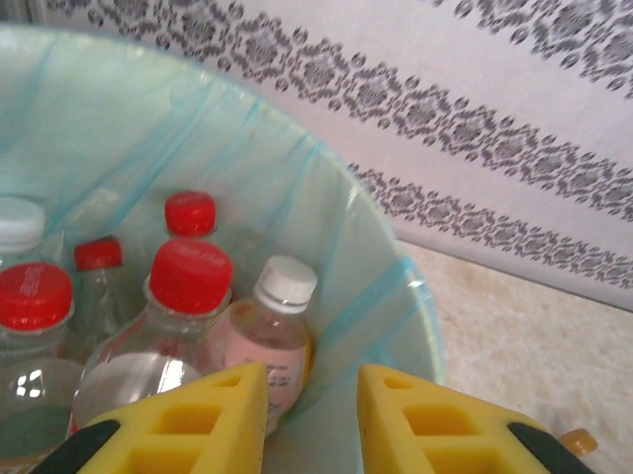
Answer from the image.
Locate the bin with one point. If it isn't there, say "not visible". (346, 247)
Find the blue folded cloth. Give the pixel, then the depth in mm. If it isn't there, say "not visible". not visible
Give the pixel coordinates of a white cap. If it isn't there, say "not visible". (288, 282)
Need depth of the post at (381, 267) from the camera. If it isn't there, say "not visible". not visible
